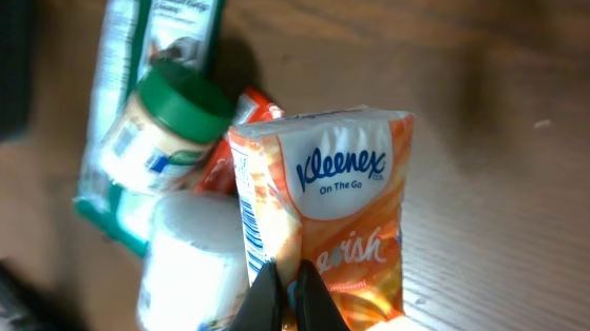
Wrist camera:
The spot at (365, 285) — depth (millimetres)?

109mm

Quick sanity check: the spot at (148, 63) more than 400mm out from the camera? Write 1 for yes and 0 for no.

0

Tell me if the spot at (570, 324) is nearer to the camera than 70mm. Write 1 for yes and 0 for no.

0

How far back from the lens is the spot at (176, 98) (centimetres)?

21.3cm

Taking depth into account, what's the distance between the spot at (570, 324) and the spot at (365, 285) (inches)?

5.5in

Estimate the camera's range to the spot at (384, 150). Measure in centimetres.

9.8cm

